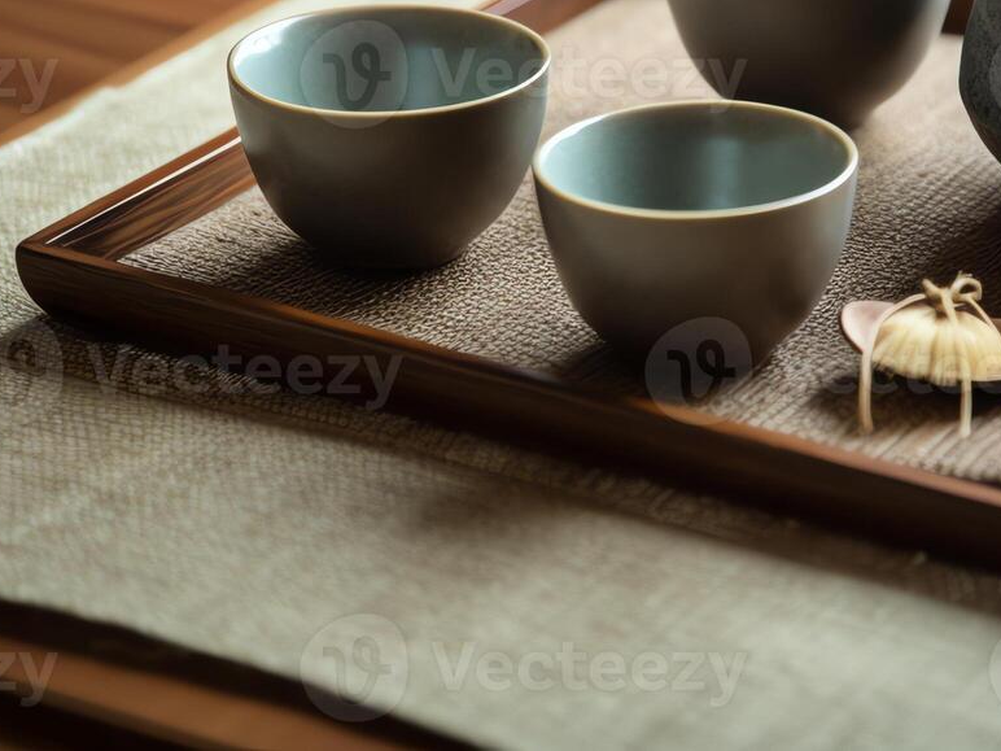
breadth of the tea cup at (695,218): 0.072 metres
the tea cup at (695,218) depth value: 0.745 metres
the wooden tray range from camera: 0.736 metres
